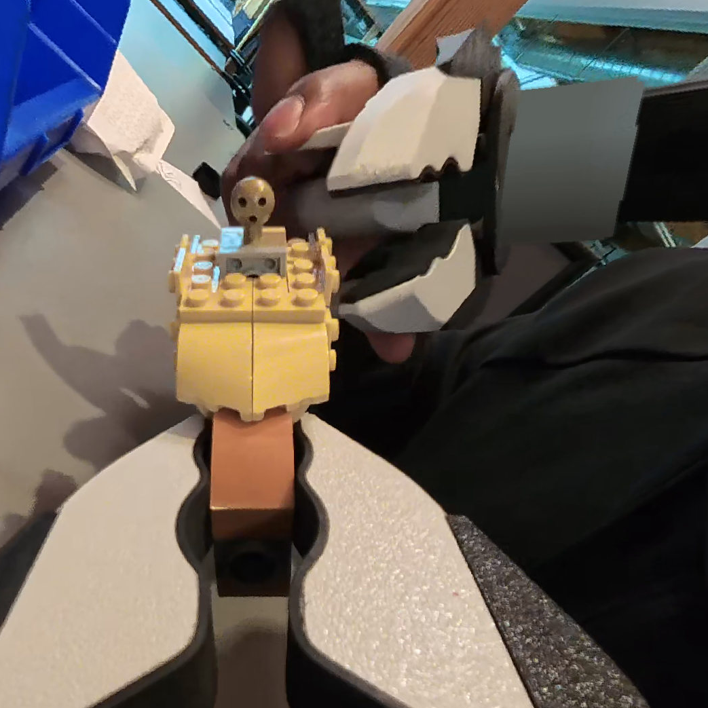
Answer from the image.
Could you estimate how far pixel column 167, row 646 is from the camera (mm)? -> It's about 61mm away.
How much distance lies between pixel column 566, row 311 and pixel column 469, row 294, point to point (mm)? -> Best guess: 172mm.
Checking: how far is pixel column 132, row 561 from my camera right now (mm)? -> Close to 74mm.
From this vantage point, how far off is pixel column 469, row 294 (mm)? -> Depth: 233mm.
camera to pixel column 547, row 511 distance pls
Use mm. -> 293mm from the camera.
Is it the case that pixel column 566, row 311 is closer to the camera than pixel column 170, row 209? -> Yes
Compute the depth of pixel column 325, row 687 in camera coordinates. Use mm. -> It's 62mm away.
